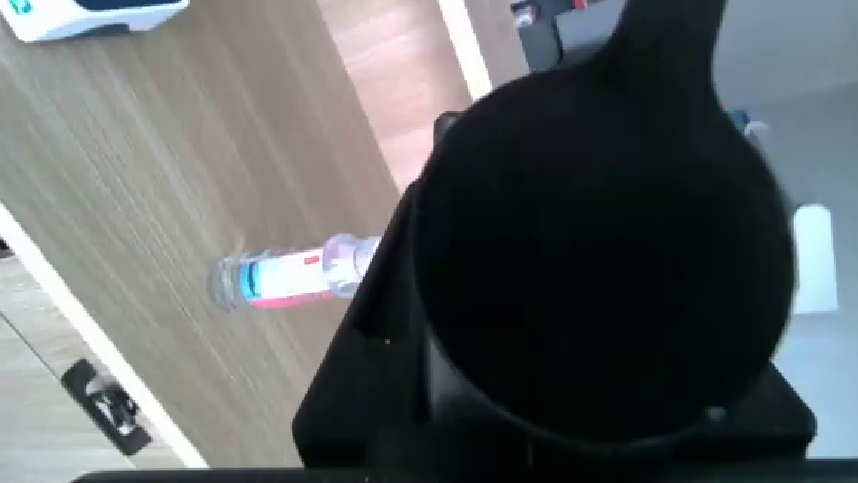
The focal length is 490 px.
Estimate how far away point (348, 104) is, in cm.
70.8
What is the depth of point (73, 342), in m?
0.453
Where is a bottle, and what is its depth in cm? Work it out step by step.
Pixel: (271, 277)
Edges: (292, 249), (301, 305)
Apparent size = sqrt((301 - 292)^2 + (305 - 249)^2) = 57 px
Real size: about 5.1 cm
Distance = focal length * real size / apparent size = 490 * 5.1 / 57 = 43.8 cm
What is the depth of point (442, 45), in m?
0.684
